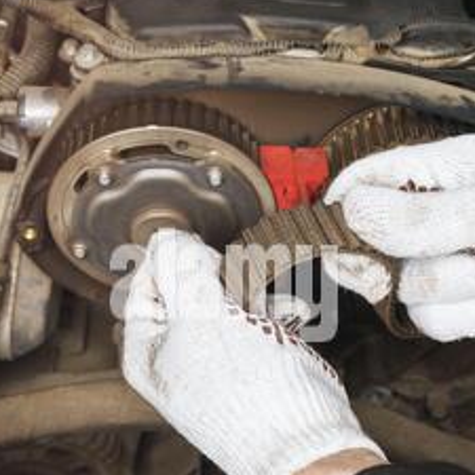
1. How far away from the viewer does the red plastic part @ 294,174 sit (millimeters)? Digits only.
936
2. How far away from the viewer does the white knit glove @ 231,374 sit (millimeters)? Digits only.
824
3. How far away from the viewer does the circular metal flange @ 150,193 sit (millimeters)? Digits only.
922
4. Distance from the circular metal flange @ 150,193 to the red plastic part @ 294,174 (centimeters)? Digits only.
9.5
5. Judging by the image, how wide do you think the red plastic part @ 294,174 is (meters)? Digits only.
0.047
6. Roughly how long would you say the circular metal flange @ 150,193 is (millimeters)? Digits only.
142
